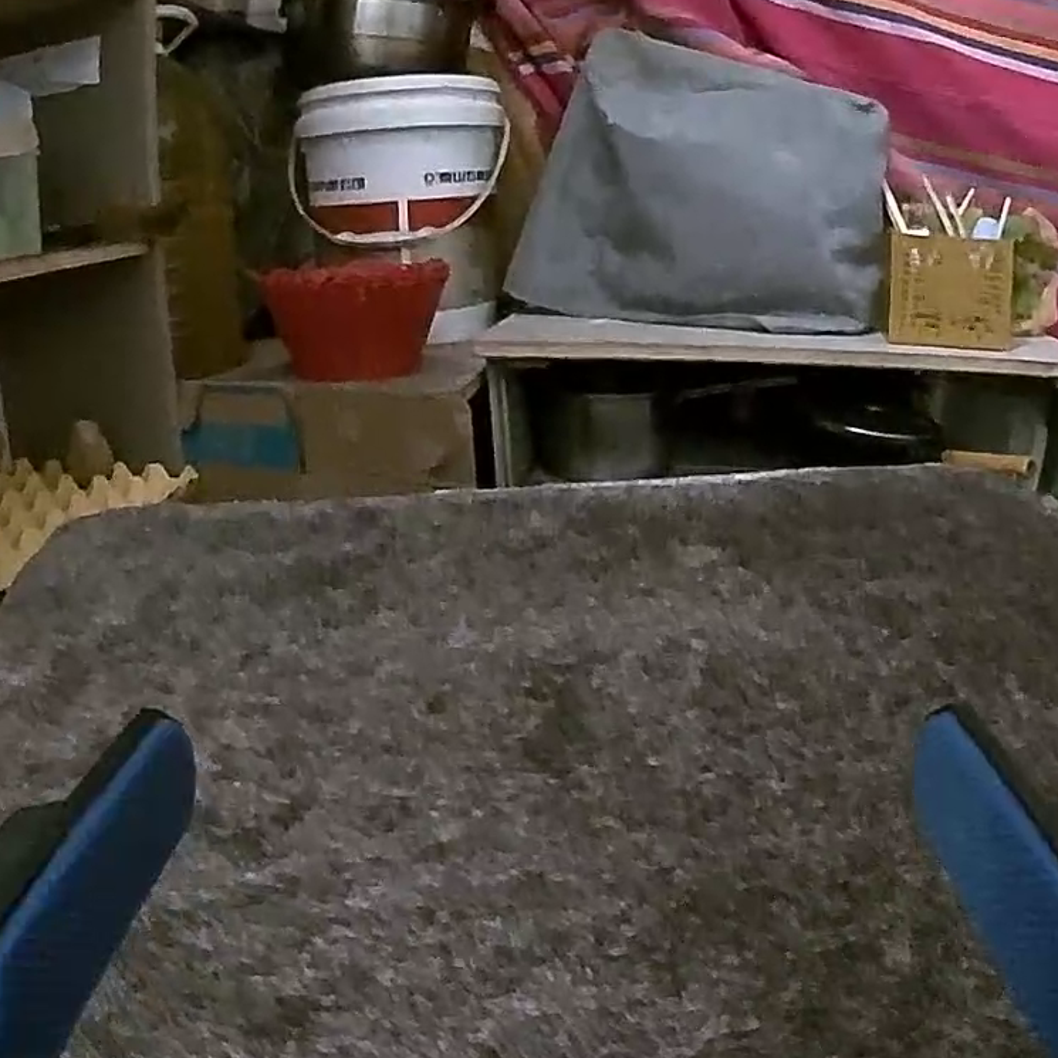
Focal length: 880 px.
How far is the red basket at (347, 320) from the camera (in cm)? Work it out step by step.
True span ~ 18.4 cm
Edge pixels: (274, 323), (432, 318)
Apparent span = sqrt((432 - 274)**2 + (323 - 318)**2) = 158 px
Depth = focal length * true span / apparent span = 880 * 18.4 / 158 = 102.5 cm
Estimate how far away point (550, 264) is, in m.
1.179
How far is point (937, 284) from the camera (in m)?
0.937
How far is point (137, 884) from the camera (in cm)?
8.8
